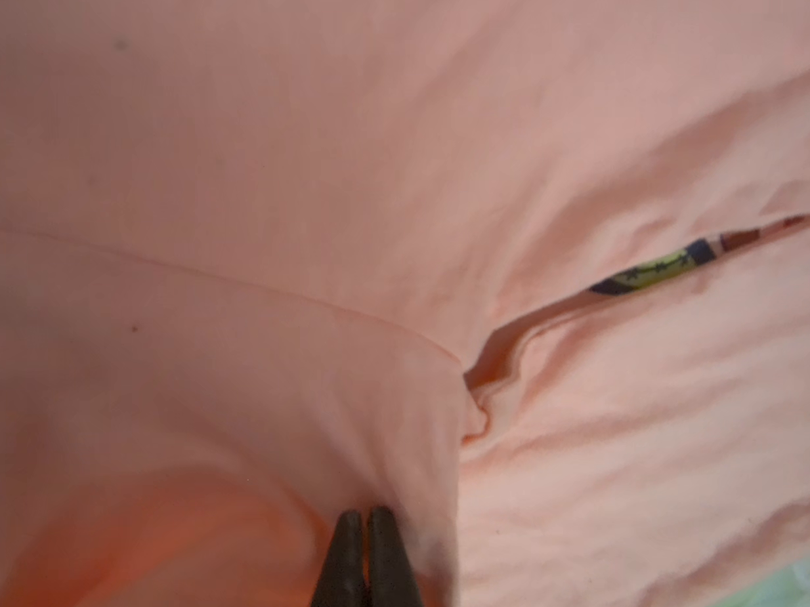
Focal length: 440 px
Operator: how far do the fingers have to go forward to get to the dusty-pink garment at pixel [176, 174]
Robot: About 3.5 centimeters along the axis.
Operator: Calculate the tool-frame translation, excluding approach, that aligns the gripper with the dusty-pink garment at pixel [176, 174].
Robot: Shift 4.0 centimeters to the left and 6.5 centimeters up.
